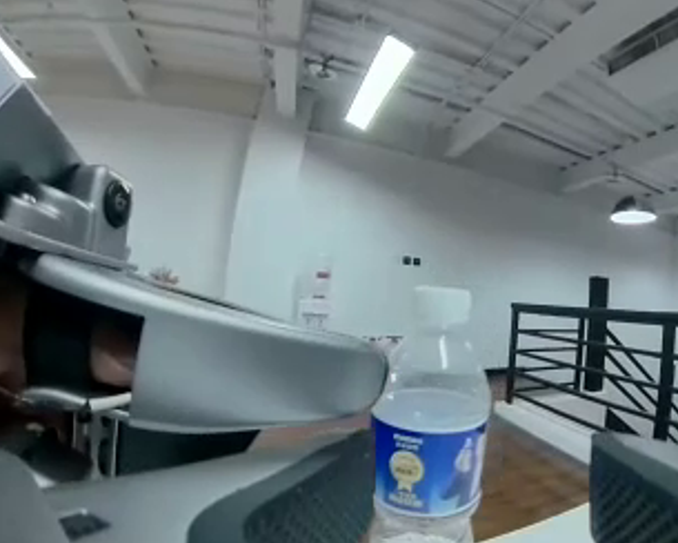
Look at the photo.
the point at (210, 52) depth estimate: 2.88 meters
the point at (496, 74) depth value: 2.31 meters
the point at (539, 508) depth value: 1.29 meters
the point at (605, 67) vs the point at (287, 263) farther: The point at (287, 263)
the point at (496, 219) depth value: 3.52 meters
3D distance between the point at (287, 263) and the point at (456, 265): 1.73 meters
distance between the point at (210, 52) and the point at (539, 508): 4.15 meters
